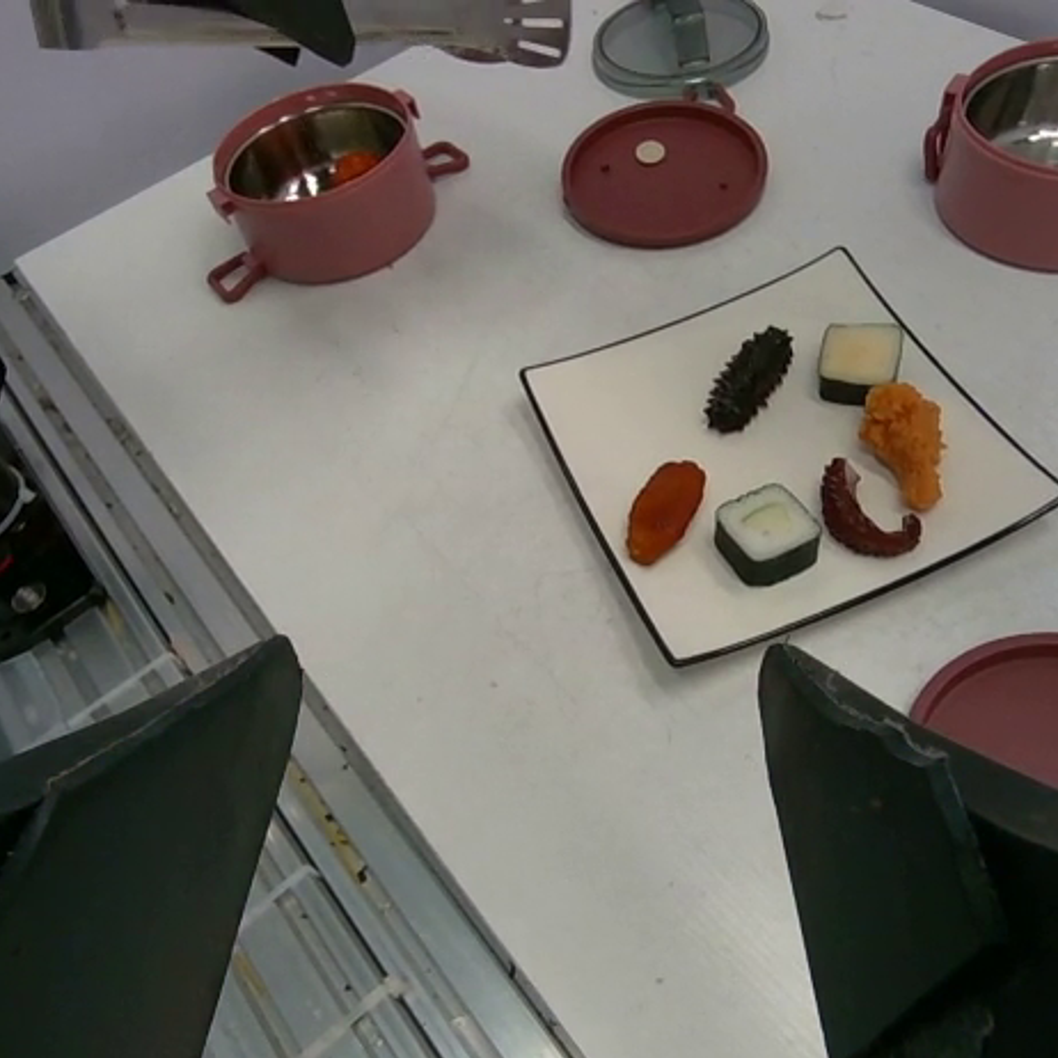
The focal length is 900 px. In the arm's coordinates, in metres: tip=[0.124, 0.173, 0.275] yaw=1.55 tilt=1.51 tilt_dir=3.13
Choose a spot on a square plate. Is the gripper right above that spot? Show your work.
Square plate: pixel (621, 406)
Going straight down, the gripper lands at: (641, 980)
Gap right in the image ≈ 0.003 m
Gap up in the image ≈ 0.299 m
Image right, in the arm's axes = (cos(yaw), sin(yaw)) = (cos(1.55), sin(1.55)) = (0.021, 1.000)
Image up, in the arm's axes = (-sin(yaw), cos(yaw)) = (-1.000, 0.021)
Move = gap right · image right + gap up · image up = 0.003 · (0.021, 1.000) + 0.299 · (-1.000, 0.021) = (-0.299, 0.009) m
New position = tip + move = (0.124, 0.173) + (-0.299, 0.009) = (-0.175, 0.182) m
Distance to move = √((-0.299)² + 0.009²) = 0.299 m
Lined up (within 0.02 m)? 0.299 ≥ 0.02, so no
